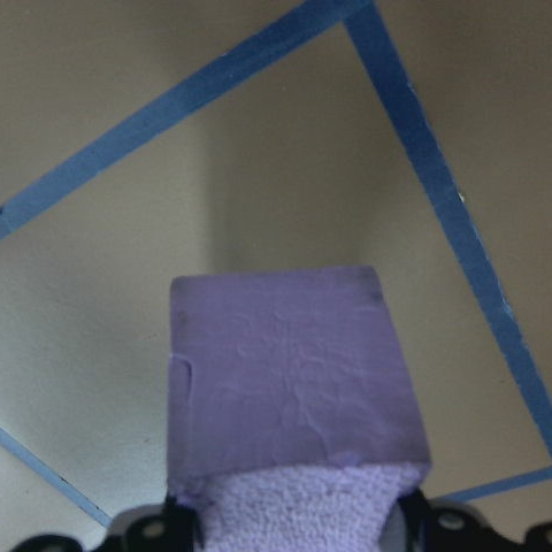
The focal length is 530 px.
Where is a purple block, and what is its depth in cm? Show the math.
Position in the image: (291, 381)
Opposite edges: (168, 409), (419, 409)
Size in pixels = 419 - 168 = 251 px
Actual size: about 6.0 cm
Depth = focal length * actual size / size in pixels = 530 * 6.0 / 251 = 12.7 cm
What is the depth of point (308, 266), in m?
0.204
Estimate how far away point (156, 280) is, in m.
0.212
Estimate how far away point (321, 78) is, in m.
0.165
